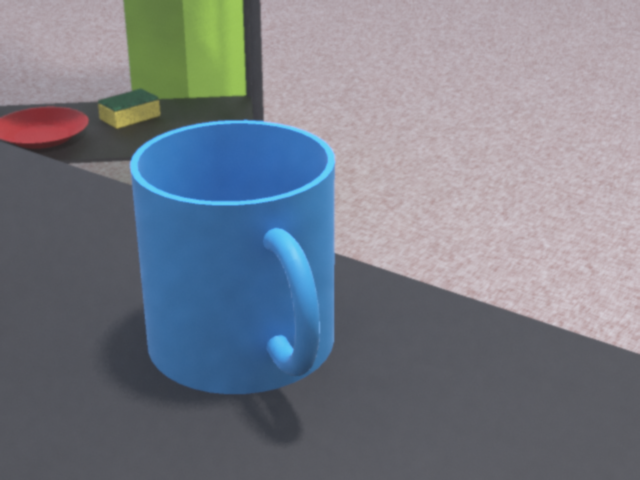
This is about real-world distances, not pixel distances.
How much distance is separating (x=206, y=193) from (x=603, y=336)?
1306 millimetres

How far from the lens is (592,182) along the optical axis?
220.2 cm

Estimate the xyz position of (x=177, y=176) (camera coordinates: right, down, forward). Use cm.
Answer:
(-6.7, -3.0, 49.6)

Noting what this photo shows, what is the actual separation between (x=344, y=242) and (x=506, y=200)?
0.376 meters

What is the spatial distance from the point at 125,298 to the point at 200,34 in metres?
1.480

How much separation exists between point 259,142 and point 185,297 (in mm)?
93

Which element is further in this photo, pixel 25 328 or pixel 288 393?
pixel 25 328

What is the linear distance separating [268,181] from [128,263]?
0.350 ft

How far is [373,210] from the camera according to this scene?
209.0 centimetres

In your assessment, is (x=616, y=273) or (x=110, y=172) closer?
(x=616, y=273)

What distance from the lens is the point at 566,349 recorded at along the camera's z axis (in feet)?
1.625

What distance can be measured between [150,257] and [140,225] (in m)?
0.014

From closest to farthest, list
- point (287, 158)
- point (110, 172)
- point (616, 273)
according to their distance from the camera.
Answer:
point (287, 158) → point (616, 273) → point (110, 172)

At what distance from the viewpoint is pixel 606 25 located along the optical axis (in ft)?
10.377

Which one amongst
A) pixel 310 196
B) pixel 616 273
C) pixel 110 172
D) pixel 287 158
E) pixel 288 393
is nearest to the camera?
pixel 310 196

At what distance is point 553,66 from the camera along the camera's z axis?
2.840 m

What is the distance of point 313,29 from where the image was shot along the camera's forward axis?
10.276ft

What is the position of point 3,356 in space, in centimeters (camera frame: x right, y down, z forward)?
(-14.8, 5.5, 49.1)

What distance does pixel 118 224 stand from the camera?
0.607 meters

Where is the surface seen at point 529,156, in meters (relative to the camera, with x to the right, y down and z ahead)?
(0.463, -0.185, 2.319)

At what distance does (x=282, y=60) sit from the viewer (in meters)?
2.886

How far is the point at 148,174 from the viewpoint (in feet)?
1.560

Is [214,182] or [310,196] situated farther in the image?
[214,182]
